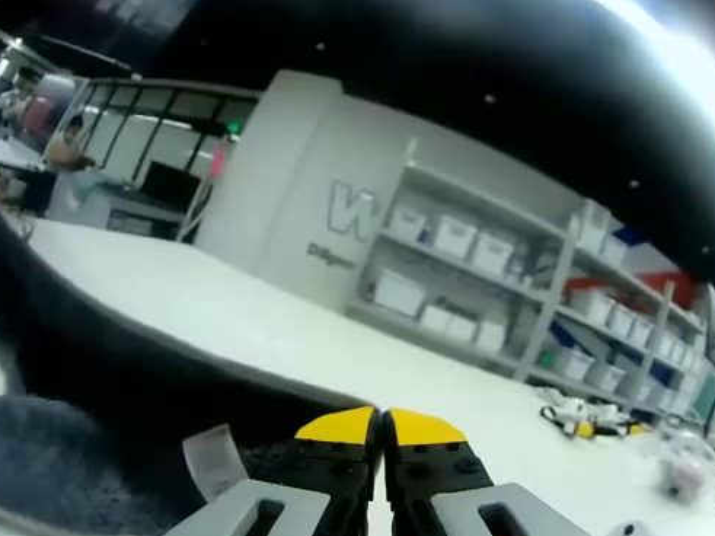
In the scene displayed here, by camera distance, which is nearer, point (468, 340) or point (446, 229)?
point (446, 229)

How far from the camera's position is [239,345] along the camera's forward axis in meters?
0.49

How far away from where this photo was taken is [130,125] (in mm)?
3701

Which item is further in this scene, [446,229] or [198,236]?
[198,236]

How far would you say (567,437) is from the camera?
53.9 cm

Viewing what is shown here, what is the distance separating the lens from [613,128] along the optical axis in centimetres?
163.9

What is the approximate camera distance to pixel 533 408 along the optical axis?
74.7cm

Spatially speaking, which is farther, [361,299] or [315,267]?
[315,267]

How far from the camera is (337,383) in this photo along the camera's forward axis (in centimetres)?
50.3

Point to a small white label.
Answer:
(214, 459)

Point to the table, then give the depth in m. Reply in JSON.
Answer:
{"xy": [265, 321], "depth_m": 0.688}

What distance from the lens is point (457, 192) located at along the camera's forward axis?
2322mm

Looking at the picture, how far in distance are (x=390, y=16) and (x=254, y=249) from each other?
233.9cm

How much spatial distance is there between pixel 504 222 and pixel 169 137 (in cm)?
449.6

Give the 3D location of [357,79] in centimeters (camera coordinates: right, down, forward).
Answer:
(-2.2, -191.0, 271.1)

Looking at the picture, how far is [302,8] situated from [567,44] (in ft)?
6.96

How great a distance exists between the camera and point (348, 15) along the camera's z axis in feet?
6.24

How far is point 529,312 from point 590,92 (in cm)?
210.3

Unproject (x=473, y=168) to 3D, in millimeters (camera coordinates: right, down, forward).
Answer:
(1149, -996, 2802)
